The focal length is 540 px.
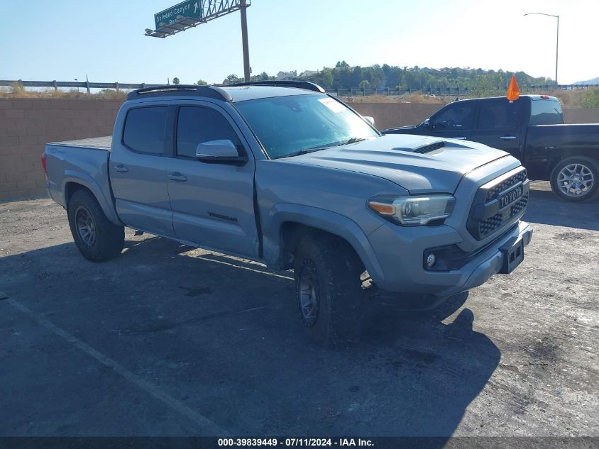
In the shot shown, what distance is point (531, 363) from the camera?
3.83m

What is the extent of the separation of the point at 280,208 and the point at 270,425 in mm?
1644

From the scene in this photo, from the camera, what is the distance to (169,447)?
10.1 ft

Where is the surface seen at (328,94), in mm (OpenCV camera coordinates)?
(318, -1403, 5860)

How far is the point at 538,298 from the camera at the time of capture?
5.03m

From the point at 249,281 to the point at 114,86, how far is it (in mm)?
21060

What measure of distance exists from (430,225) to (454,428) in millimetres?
1275

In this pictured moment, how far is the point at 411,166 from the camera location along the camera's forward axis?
391 centimetres

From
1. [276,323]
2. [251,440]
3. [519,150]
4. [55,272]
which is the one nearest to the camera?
[251,440]

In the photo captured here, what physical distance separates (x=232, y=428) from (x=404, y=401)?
1093mm

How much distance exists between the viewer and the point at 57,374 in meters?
3.98

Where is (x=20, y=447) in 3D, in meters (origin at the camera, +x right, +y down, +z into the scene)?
(-1.61, 1.29, 3.14)

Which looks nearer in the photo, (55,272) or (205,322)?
(205,322)

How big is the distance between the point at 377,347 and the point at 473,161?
162 centimetres

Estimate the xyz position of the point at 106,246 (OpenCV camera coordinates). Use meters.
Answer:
(-2.38, 0.27, 6.71)

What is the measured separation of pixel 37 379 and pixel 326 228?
2.36 metres

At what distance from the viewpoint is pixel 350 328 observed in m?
4.02

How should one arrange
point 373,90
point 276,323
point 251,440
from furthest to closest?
point 373,90
point 276,323
point 251,440

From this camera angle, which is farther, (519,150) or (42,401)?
(519,150)

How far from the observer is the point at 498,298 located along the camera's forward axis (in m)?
5.09

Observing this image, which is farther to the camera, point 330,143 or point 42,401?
point 330,143

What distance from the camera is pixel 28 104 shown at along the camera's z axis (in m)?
12.4

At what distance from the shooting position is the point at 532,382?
3.58m
